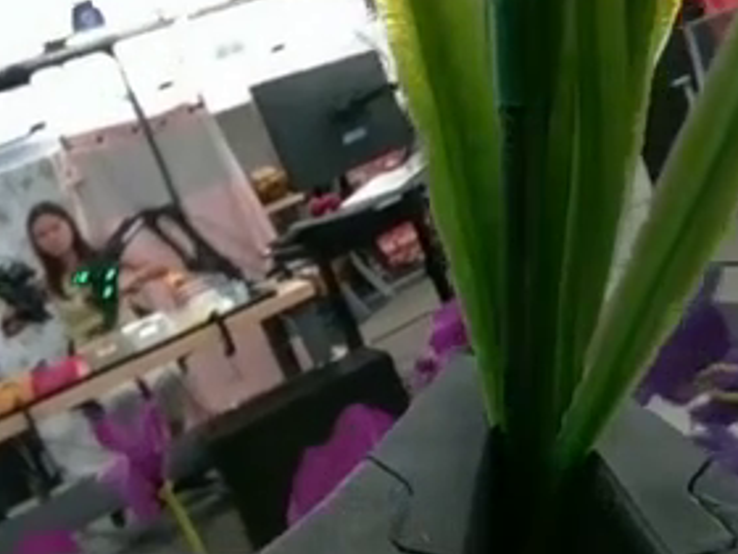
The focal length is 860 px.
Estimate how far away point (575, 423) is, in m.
0.080
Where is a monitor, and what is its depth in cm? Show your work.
Pixel: (333, 114)
Edges: (312, 69), (355, 165)
Apparent span = √((355 − 312)² + (165 − 69)²) = 105 px
Real span ≈ 39.0 cm
Distance from the camera = focal length × real span ÷ apparent span = 860 × 39.0 ÷ 105 = 319.4 cm
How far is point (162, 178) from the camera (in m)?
3.410
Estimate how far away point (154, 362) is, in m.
2.520
